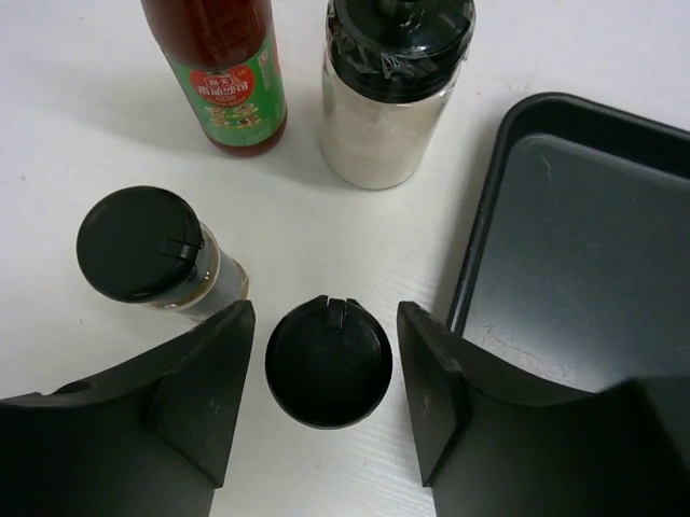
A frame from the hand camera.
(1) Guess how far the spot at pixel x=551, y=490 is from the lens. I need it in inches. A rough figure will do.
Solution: roughly 2 in
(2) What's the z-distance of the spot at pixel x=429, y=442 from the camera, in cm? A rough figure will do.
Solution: roughly 10 cm
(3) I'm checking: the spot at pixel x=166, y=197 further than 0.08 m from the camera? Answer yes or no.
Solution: yes
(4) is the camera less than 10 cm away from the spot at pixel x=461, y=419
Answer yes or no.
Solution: yes
